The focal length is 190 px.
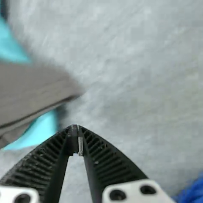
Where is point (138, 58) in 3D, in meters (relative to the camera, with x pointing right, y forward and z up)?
(0.032, 0.173, 0.038)

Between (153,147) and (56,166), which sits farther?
(153,147)

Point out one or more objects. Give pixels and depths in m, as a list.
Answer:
- grey shirt (10, 102): 0.147 m

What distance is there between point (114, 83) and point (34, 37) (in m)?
0.08

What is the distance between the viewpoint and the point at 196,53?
179 millimetres

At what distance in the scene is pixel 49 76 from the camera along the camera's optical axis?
0.16 metres

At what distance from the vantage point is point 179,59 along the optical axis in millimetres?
177

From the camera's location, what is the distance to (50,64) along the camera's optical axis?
167mm

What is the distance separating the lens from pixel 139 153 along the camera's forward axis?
0.584ft

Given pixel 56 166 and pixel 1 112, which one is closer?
pixel 56 166

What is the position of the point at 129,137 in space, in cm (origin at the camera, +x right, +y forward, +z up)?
(2.5, 17.6, -3.2)

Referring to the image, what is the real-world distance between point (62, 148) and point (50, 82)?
0.07m

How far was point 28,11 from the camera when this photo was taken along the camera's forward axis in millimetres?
163

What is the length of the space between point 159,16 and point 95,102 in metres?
0.09

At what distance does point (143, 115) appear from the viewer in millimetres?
177

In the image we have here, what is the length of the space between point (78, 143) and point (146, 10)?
13.0cm

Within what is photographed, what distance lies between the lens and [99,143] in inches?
4.37

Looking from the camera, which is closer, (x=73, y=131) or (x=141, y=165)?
(x=73, y=131)
